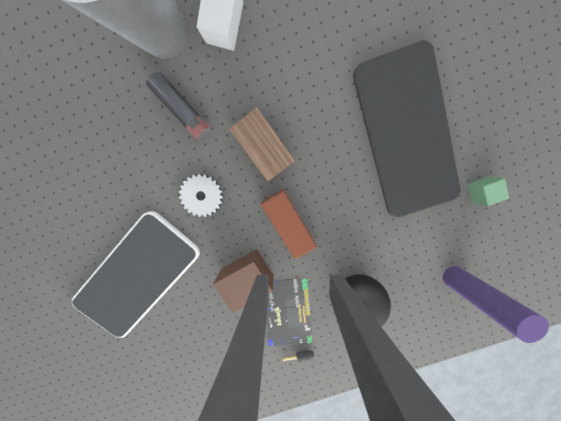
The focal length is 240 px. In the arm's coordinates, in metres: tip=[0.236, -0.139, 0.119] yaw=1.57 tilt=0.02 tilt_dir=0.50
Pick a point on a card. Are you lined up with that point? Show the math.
Card: pixel (288, 313)
Going straight down, the gripper lands at: (290, 229)
Error right in the picture ~ 0.000 m
Error up in the picture ~ -0.108 m
Picture right, in the arm's axes = (cos(yaw), sin(yaw)) = (cos(1.57), sin(1.57)) = (0.001, 1.000)
Picture up, in the arm's axes = (-sin(yaw), cos(yaw)) = (-1.000, 0.001)
Move = error right * picture right + error up * picture up = 0.000 * (0.001, 1.000) + (-0.108) * (-1.000, 0.001) = (0.108, 0.000) m
Target = tip + move = (0.236, -0.139) + (0.108, 0.000) = (0.344, -0.139) m
Distance to move = sqrt(0.108**2 + 0.000**2) = 0.108 m
Lined up (within 0.02 m)? 0.108 >= 0.02, so no
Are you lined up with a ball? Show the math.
Ball: pixel (372, 295)
Going straight down, the gripper lands at: (290, 229)
Error right in the picture ~ 0.077 m
Error up in the picture ~ -0.057 m
Picture right, in the arm's axes = (cos(yaw), sin(yaw)) = (cos(1.57), sin(1.57)) = (0.001, 1.000)
Picture up, in the arm's axes = (-sin(yaw), cos(yaw)) = (-1.000, 0.001)
Move = error right * picture right + error up * picture up = 0.077 * (0.001, 1.000) + (-0.057) * (-1.000, 0.001) = (0.057, 0.077) m
Target = tip + move = (0.236, -0.139) + (0.057, 0.077) = (0.293, -0.062) m
Distance to move = sqrt(0.057**2 + 0.077**2) = 0.096 m
Lined up (within 0.02 m)? 0.096 >= 0.02, so no
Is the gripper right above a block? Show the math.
Block: pixel (288, 224)
Going straight down, the gripper lands at: (290, 229)
Error right in the picture ~ -0.001 m
Error up in the picture ~ 0.006 m
Picture right, in the arm's axes = (cos(yaw), sin(yaw)) = (cos(1.57), sin(1.57)) = (0.001, 1.000)
Picture up, in the arm's axes = (-sin(yaw), cos(yaw)) = (-1.000, 0.001)
Move = error right * picture right + error up * picture up = -0.001 * (0.001, 1.000) + 0.006 * (-1.000, 0.001) = (-0.006, -0.001) m
Target = tip + move = (0.236, -0.139) + (-0.006, -0.001) = (0.230, -0.140) m
Distance to move = sqrt((-0.006)**2 + (-0.001)**2) = 0.006 m
Lined up (within 0.02 m)? 0.006 < 0.02, so yes
